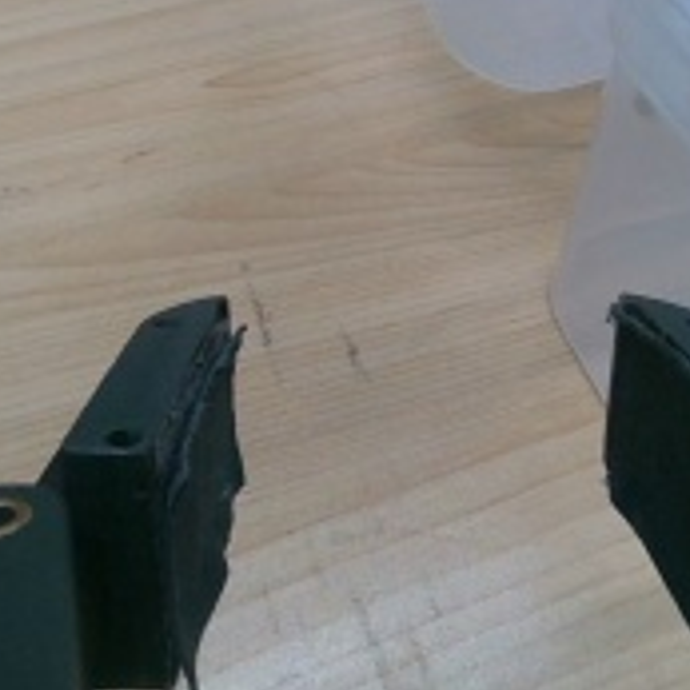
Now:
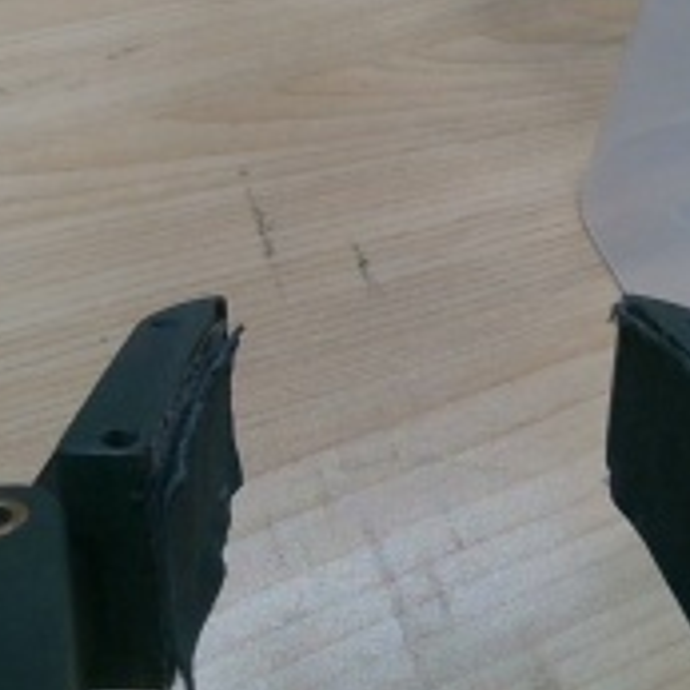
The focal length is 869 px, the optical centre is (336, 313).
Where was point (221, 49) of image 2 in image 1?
[225, 153]
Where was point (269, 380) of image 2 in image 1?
[266, 460]
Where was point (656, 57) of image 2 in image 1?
[607, 177]
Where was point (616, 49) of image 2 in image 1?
[583, 154]
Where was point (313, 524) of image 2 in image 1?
[305, 592]
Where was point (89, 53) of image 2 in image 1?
[106, 157]
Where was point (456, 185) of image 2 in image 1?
[438, 279]
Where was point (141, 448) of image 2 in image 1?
on the gripper
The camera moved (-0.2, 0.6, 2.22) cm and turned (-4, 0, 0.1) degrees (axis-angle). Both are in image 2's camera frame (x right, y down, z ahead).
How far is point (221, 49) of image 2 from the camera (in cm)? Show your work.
Match in image 1: (225, 153)
Lens distortion: small
With the camera's turn undone = (225, 153) rotated by (4, 0, -0.1) degrees = (223, 90)
Shift in y = 90 - 49 = 41 px
Pixels from centre = 90 - 313 = -223 px
Depth = (focal length * move down - pixels from centre * move ahead) / shift = (869 * 0.6 - (-223) * 2.22) / 41 = (521.4 - (-495.06)) / 41 = 1016.46 / 41 = 24.8 cm
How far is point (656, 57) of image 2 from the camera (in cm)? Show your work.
Match in image 1: (607, 177)
Lens distortion: small
With the camera's turn undone = (607, 177) rotated by (4, 0, -0.1) degrees = (610, 114)
Shift in y = 114 - 57 = 57 px
Pixels from centre = 114 - 313 = -199 px
Depth = (focal length * move down - pixels from centre * move ahead) / shift = (869 * 0.6 - (-199) * 2.22) / 57 = (521.4 - (-441.78)) / 57 = 963.18 / 57 = 16.9 cm
